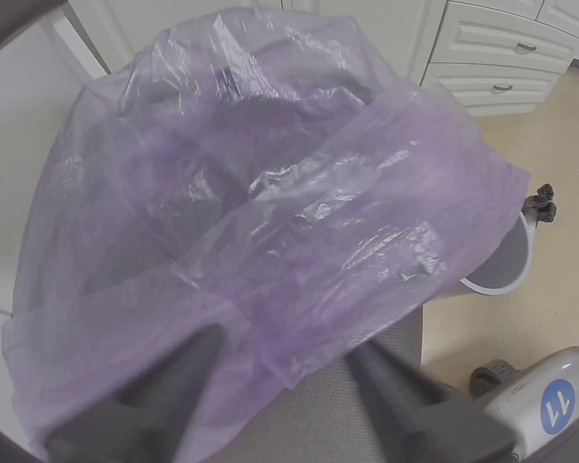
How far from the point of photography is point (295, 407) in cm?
12.6

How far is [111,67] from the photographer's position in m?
0.372

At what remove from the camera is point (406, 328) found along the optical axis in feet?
0.472

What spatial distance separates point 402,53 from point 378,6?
0.159m

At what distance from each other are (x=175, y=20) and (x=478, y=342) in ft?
3.273

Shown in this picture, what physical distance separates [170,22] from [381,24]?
45.9cm

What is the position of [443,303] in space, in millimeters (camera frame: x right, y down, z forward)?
(387, 188, 541)

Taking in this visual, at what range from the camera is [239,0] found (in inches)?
12.88

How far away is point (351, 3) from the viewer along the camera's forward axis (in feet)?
1.192

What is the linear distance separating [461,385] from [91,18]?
1.129 meters

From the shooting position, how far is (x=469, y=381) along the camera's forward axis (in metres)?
0.456

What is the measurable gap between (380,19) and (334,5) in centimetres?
12.1

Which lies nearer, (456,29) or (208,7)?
(208,7)

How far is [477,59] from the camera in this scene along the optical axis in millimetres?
507

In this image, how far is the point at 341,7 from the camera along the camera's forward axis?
37.0cm

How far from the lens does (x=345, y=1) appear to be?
1.178ft

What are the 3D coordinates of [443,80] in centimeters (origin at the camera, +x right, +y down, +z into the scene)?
(48.5, -45.4, 58.1)

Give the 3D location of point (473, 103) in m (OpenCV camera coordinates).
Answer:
(0.690, -0.455, 0.684)

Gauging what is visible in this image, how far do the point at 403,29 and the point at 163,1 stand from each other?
1.755 ft
